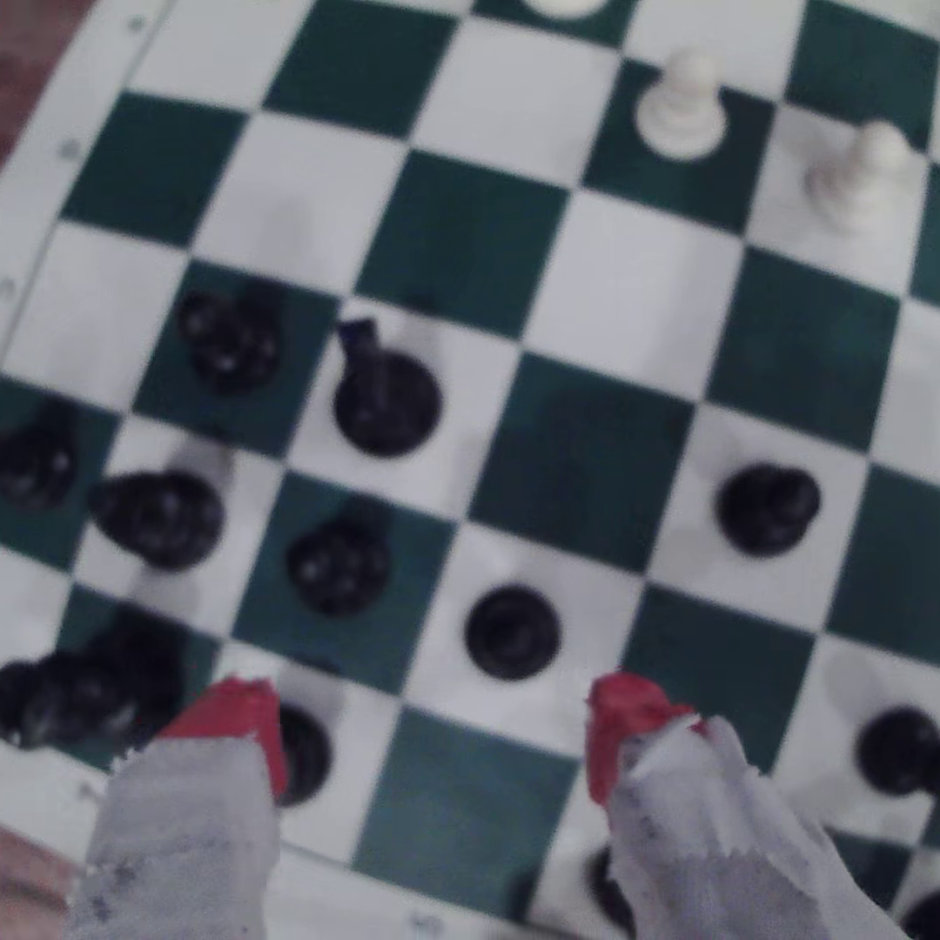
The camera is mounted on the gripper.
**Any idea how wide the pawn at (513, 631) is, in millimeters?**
16 mm.

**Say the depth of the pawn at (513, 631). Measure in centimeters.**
18.0 cm.

